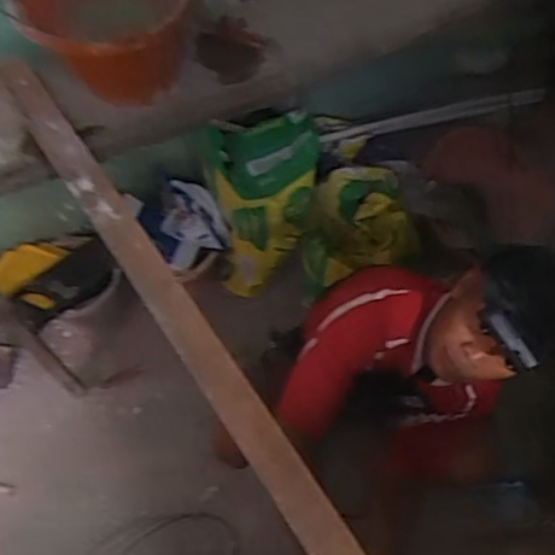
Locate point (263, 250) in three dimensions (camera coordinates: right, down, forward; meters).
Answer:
(-0.031, -0.067, 1.767)

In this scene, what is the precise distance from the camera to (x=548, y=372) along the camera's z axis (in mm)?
1524

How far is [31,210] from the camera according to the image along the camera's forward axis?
185.1 cm

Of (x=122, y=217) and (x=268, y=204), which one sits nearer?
(x=122, y=217)

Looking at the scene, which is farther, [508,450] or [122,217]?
[508,450]

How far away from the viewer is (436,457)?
1.372 meters

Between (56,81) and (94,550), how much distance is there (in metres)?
1.001

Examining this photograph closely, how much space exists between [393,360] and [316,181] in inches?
26.70

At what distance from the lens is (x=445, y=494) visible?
1.376 metres

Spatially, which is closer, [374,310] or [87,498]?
[374,310]

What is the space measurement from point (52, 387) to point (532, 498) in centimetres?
123.0

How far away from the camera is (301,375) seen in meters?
1.097

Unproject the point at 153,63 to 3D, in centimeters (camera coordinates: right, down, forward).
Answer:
(-17.9, -31.7, 108.6)

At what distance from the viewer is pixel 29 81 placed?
116.0cm

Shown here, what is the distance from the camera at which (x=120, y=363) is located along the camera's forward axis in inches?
74.15

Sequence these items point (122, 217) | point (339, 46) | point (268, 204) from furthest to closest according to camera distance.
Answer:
point (268, 204) → point (339, 46) → point (122, 217)

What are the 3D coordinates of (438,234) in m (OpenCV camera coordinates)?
(0.439, -0.117, 1.804)

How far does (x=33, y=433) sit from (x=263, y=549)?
2.174 ft

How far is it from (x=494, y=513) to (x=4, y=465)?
3.859 feet

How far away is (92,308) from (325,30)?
89.2 cm

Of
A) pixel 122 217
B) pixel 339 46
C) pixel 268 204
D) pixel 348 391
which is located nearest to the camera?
pixel 122 217

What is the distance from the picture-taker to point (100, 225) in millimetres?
1008

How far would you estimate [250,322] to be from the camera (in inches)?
75.00
